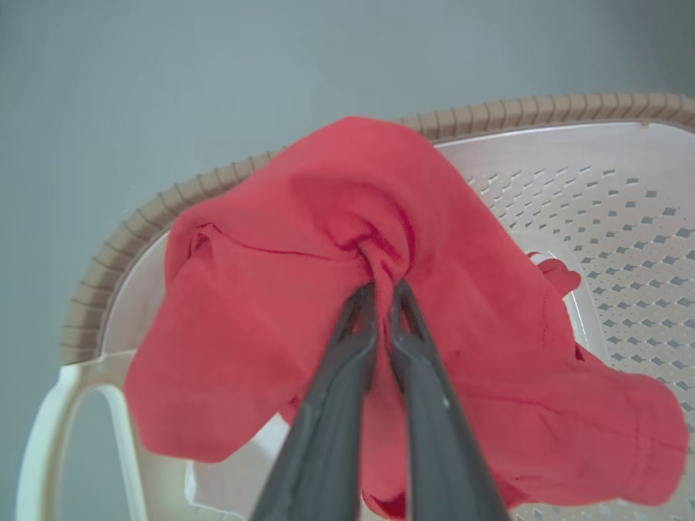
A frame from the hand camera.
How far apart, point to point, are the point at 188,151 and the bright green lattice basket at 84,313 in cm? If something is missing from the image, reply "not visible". not visible
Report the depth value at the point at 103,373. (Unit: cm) It's 14.3 cm away.
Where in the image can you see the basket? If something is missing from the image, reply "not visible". 603,106
